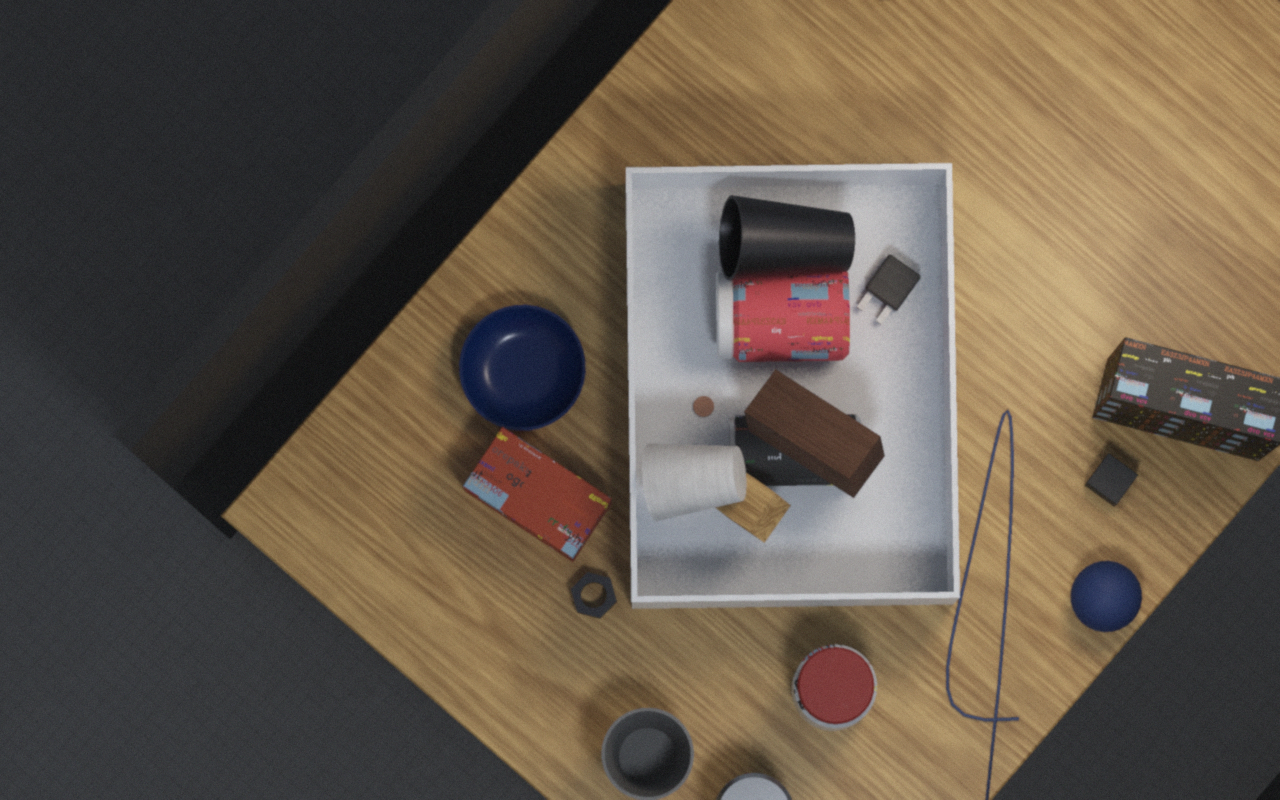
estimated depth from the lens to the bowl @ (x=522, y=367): 5.6 m
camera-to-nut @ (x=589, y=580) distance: 5.6 m
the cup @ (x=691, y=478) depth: 5.5 m
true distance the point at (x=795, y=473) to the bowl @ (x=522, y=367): 0.3 m
